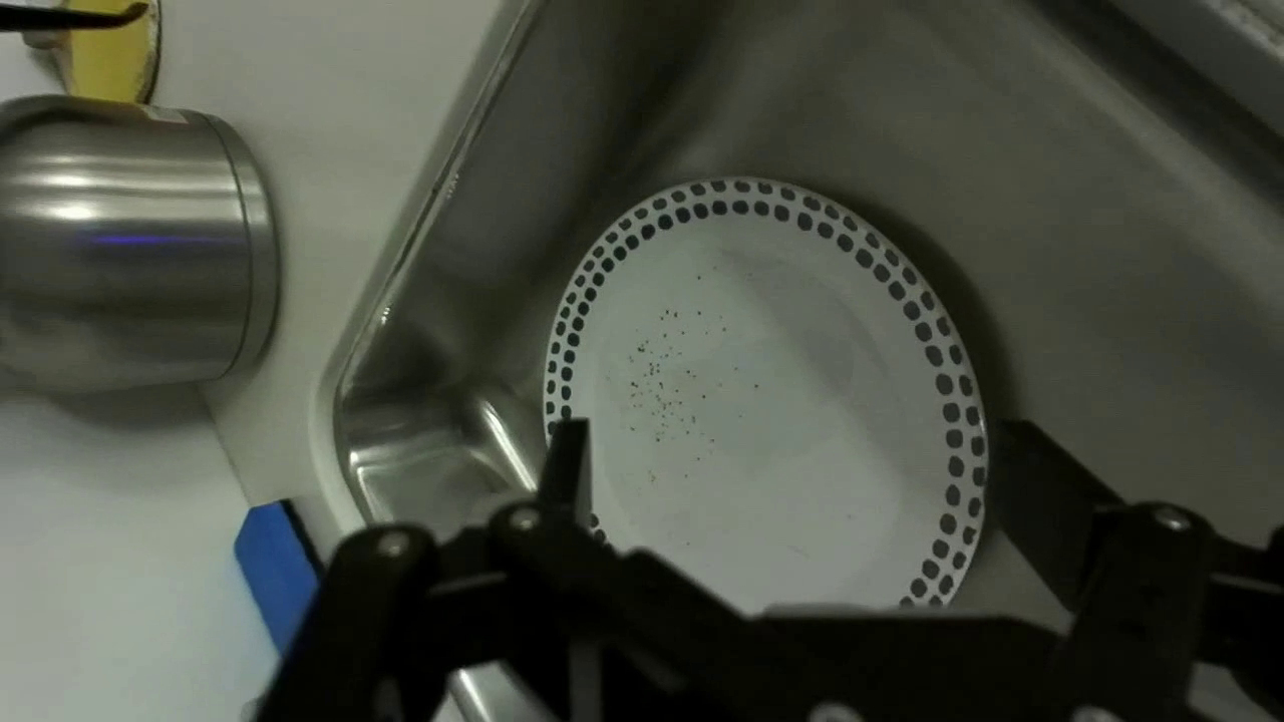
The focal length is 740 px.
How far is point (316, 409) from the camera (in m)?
0.441
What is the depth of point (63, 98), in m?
0.401
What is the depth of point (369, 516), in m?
0.427
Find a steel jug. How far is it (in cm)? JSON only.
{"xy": [130, 246], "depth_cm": 37.3}
